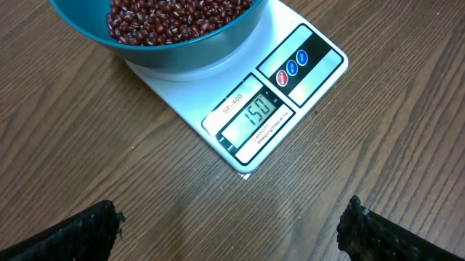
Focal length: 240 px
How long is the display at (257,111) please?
Roughly 5.1 cm at its longest.
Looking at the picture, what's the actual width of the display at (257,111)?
That'd be about 2.1 cm.
